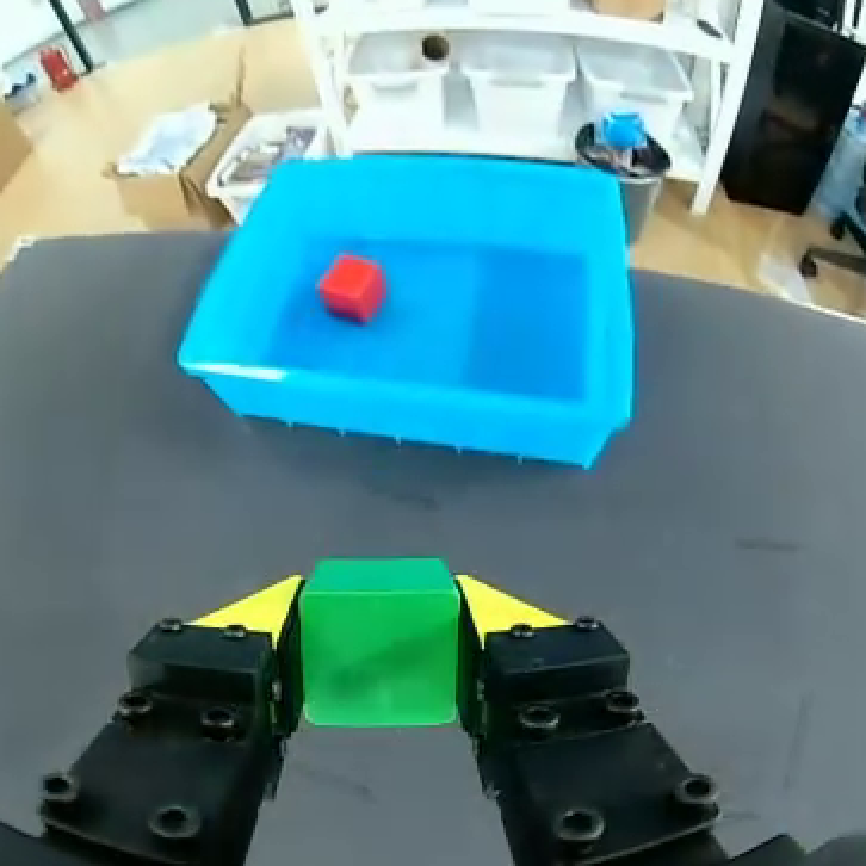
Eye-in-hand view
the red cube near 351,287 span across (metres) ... 0.04
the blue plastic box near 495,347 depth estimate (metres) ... 0.30
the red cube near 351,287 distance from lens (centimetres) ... 30
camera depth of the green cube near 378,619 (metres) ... 0.10
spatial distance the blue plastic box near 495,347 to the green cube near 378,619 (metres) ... 0.22
